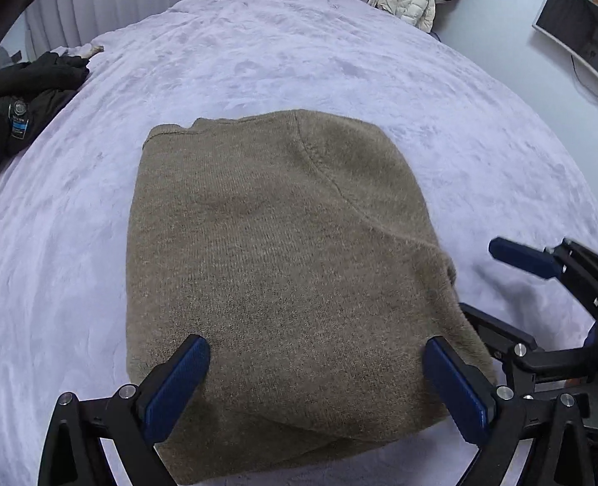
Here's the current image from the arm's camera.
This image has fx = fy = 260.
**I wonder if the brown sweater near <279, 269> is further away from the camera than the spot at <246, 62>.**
no

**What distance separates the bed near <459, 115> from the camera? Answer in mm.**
The camera is 301 millimeters from the bed near <459, 115>.

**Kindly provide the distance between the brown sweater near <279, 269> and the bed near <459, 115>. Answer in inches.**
approx 14.4 inches

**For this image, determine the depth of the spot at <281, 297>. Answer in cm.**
It's about 13.0 centimeters away.

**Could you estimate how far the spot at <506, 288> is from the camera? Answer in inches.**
The camera is 6.6 inches from the spot at <506, 288>.

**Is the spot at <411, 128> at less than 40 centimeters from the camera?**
yes

